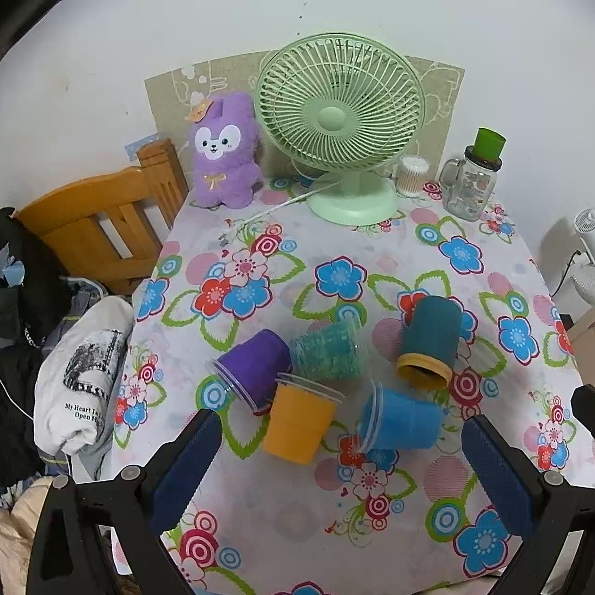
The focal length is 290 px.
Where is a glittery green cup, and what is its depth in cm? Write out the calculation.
Position in the image: (330, 349)
Edge pixels: (291, 357), (358, 347)
Span in the image = √((358 - 291)² + (357 - 347)²) = 68 px
True span ≈ 7.3 cm
Depth = focal length × true span / span in the image = 290 × 7.3 / 68 = 31.1 cm
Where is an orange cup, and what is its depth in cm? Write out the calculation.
Position in the image: (297, 417)
Edge pixels: (271, 408), (326, 432)
Span in the image = √((326 - 271)² + (432 - 408)²) = 60 px
True span ≈ 5.9 cm
Depth = focal length × true span / span in the image = 290 × 5.9 / 60 = 28.5 cm
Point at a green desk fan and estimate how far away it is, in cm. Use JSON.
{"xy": [342, 128], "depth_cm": 28.9}
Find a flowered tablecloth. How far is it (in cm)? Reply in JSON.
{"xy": [337, 500], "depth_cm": 27.9}
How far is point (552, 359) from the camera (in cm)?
37.2
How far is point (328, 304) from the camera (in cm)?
40.1
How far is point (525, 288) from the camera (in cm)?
44.0
